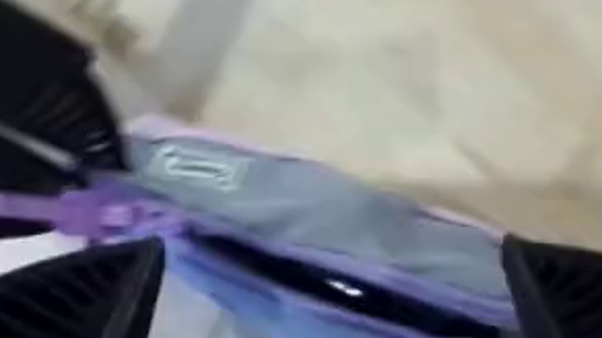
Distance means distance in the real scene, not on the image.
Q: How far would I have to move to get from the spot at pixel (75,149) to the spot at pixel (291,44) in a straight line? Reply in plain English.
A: Approximately 13.8 centimeters.
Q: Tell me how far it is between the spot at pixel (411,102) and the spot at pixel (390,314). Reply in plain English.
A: The distance is about 12.4 centimeters.
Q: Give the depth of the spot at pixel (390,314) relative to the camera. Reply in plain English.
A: That's 30.8 centimeters.
